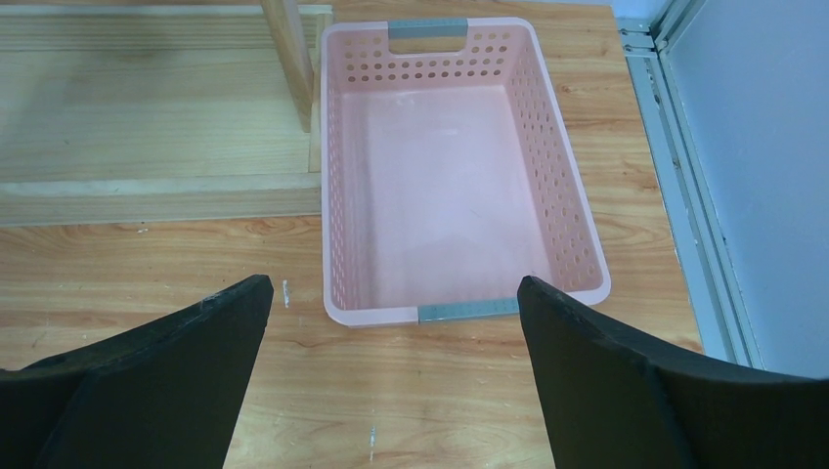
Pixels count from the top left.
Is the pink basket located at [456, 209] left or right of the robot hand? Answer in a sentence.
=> In the photo, the pink basket located at [456, 209] is found to the right of the gripper.
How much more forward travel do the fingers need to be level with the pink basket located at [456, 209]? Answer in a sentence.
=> The pink basket located at [456, 209] lies ahead of the gripper tips, along the gripper axis, by 20.7 centimeters.
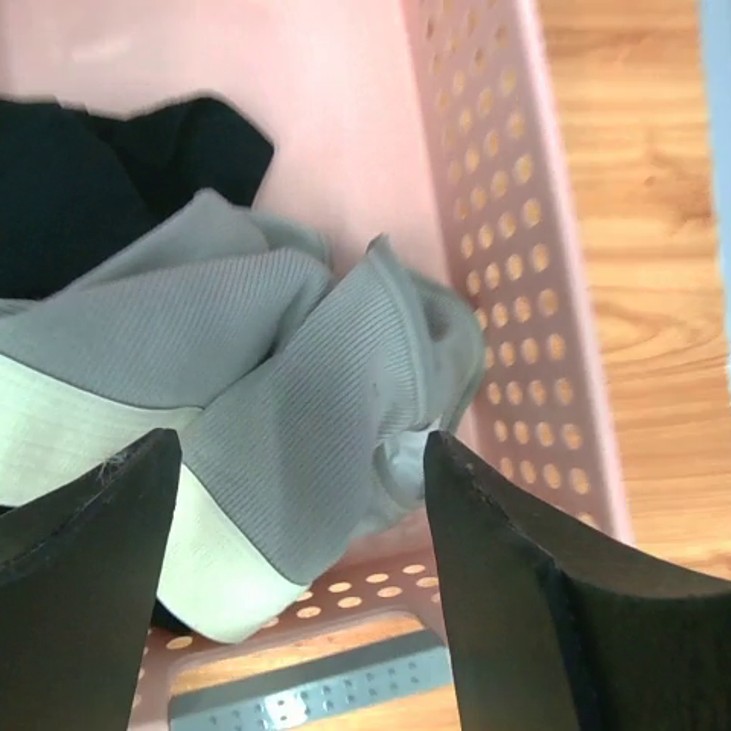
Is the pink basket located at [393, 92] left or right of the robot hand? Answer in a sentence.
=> In the photo, the pink basket located at [393, 92] is found to the right of the gripper.
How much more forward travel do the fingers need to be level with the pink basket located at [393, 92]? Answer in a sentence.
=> The pink basket located at [393, 92] lies ahead of the gripper tips, along the gripper axis, by 18.8 centimeters.
